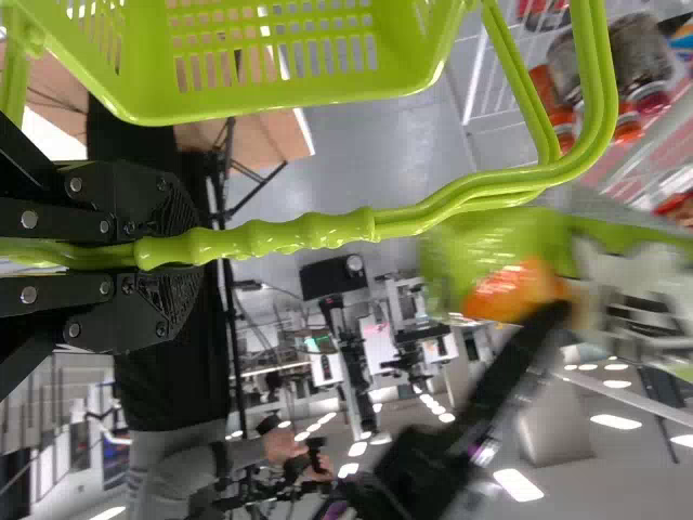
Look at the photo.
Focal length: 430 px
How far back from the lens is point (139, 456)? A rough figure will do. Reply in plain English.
In this image, the depth of point (139, 456) is roughly 108 cm.
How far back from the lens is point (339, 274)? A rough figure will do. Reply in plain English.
In this image, the depth of point (339, 274) is roughly 374 cm.
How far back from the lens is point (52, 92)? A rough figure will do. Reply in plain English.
In this image, the depth of point (52, 92) is roughly 118 cm.
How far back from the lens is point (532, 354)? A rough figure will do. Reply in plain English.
In this image, the depth of point (532, 354) is roughly 31 cm.
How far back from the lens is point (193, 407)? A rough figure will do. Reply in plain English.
In this image, the depth of point (193, 407) is roughly 114 cm.
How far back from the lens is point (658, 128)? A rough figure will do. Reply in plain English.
In this image, the depth of point (658, 128) is roughly 26 cm.
